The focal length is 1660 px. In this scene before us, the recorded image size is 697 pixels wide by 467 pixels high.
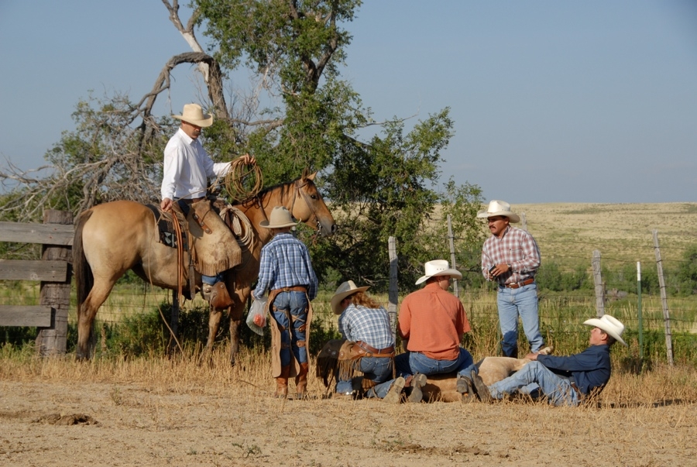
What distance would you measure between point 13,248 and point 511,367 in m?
11.5

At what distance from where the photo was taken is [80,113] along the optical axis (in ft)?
86.8

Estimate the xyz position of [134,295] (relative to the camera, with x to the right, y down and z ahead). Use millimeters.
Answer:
(-4552, 1317, 35312)

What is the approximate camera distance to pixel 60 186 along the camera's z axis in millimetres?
25594

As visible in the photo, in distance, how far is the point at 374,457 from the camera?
1062 centimetres

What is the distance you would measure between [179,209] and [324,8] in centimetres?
994

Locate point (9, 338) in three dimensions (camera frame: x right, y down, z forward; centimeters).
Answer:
(-465, 144, 2281)

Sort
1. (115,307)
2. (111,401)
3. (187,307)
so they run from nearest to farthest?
(111,401)
(187,307)
(115,307)

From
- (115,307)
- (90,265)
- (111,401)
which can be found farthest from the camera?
(115,307)

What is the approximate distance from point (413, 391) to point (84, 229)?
5.18m

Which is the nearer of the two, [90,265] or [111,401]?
[111,401]

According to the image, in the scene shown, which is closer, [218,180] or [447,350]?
[447,350]

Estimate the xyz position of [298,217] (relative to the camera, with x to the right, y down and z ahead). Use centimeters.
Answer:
(-63, -20, 2089)

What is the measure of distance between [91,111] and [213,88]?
344 centimetres

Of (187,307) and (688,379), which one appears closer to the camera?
(688,379)

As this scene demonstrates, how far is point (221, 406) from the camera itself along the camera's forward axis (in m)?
14.4

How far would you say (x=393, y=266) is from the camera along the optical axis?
21.8 metres

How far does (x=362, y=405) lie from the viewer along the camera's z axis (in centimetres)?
1470

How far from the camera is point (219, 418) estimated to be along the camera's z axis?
43.1 ft

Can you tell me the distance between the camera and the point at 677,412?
15.1 metres

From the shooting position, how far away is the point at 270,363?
19609 mm

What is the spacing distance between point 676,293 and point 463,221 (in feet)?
78.6

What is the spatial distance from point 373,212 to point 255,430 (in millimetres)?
14804
